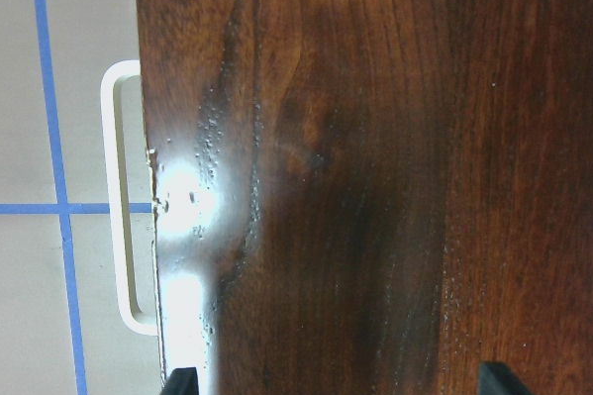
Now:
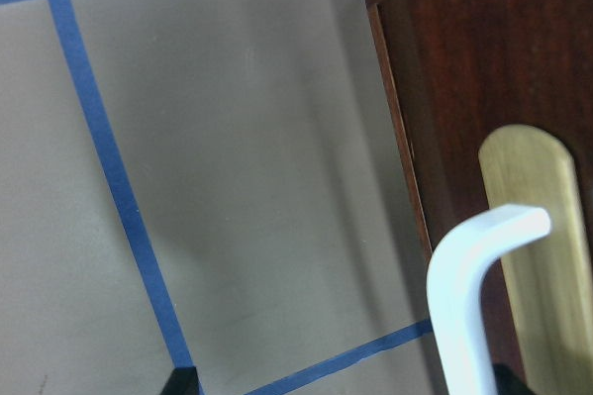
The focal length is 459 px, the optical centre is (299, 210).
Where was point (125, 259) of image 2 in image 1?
[40, 101]
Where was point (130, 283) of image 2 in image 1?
[40, 115]
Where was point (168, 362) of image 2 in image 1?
[51, 168]
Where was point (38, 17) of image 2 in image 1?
out of view
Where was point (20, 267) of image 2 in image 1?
out of view
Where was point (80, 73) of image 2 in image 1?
out of view
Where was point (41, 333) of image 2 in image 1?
out of view
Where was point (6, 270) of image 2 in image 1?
out of view
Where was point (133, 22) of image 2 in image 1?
out of view
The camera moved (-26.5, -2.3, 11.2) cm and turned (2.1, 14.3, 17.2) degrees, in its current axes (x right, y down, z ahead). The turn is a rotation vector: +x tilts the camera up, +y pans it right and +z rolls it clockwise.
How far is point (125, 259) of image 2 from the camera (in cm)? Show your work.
Same point in image 1: (40, 101)
Lens distortion: small
With the camera's turn undone = (40, 101) rotated by (-2.1, -14.3, -17.2) degrees = (-161, 215)
Shift in x = -161 - 125 = -286 px
Pixels from centre = -161 - 299 = -460 px
Depth = (focal length * move right - pixels from centre * move ahead) / shift = (459 * (-26.5) - (-460) * 11.2) / (-286) = (-12163.5 - (-5152)) / (-286) = -7011.5 / (-286) = 24.5 cm
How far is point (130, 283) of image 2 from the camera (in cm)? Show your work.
Same point in image 1: (40, 115)
Lens distortion: small
With the camera's turn undone = (40, 115) rotated by (-2.1, -14.3, -17.2) degrees = (-156, 231)
Shift in x = -156 - 130 = -286 px
Pixels from centre = -156 - 299 = -455 px
Depth = (focal length * move right - pixels from centre * move ahead) / shift = (459 * (-26.5) - (-455) * 11.2) / (-286) = (-12163.5 - (-5096)) / (-286) = -7067.5 / (-286) = 24.7 cm
